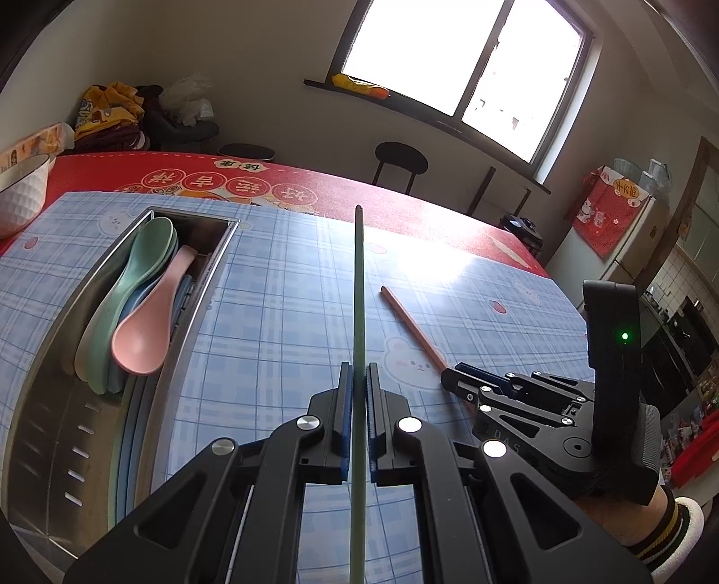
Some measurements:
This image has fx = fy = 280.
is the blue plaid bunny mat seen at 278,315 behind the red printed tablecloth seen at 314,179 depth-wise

Nope.

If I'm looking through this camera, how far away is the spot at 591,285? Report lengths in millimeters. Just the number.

89

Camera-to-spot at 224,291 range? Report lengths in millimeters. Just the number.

208

